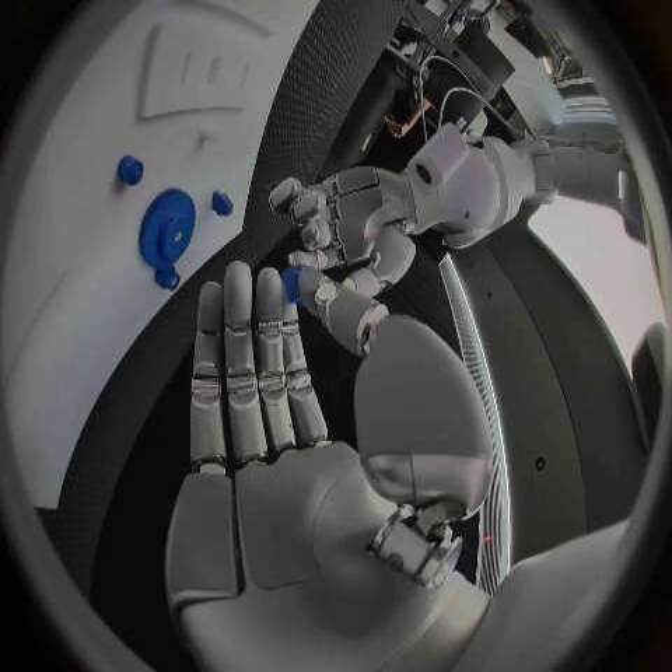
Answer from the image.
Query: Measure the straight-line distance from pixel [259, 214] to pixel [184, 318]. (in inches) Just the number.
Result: 7.9
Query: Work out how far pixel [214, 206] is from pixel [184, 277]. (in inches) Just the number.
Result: 3.1
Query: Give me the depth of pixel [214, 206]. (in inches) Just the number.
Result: 6.6
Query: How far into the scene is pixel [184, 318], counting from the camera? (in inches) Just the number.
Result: 9.1
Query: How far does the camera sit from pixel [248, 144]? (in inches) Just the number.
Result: 6.5
